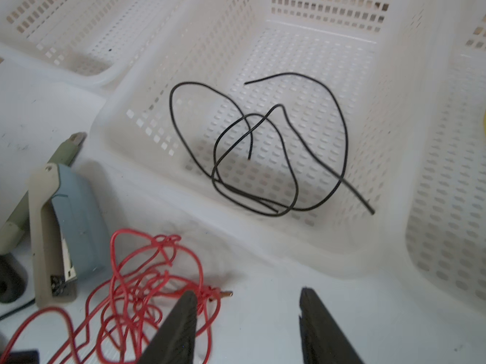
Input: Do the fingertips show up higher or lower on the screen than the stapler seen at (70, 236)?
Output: lower
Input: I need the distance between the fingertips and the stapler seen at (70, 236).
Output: approximately 0.253 metres
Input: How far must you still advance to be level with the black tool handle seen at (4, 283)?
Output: approximately 0.132 metres
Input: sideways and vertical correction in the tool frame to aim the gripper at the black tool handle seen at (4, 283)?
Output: 0.272 metres left and 0.149 metres down
